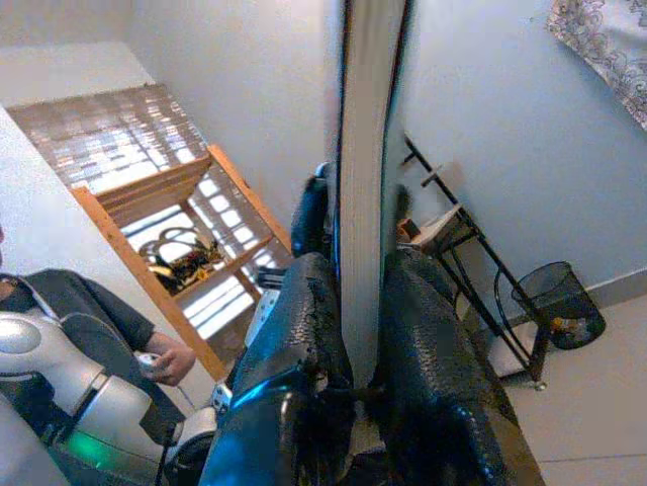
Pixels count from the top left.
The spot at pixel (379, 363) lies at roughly 7 cm from the camera.
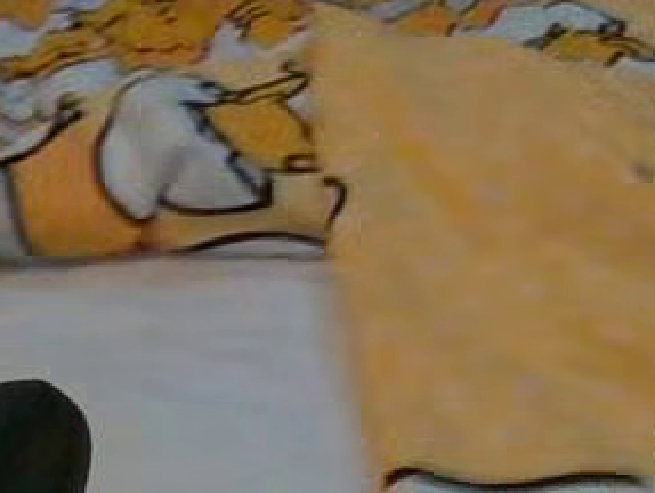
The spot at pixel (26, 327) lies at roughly 49 cm from the camera.
